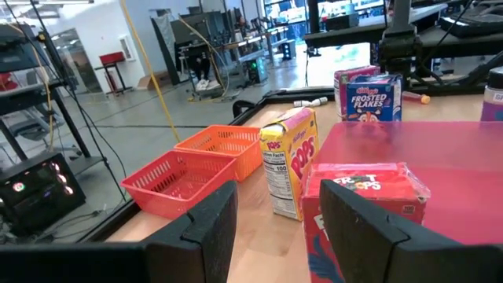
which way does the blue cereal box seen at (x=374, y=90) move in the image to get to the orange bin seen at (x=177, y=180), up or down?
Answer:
down
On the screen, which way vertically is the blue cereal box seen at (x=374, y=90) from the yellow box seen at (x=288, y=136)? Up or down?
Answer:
up
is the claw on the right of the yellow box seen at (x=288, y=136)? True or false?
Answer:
false
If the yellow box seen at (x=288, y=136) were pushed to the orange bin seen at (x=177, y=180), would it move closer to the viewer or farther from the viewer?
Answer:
farther
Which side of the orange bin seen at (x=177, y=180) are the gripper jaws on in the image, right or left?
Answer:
right
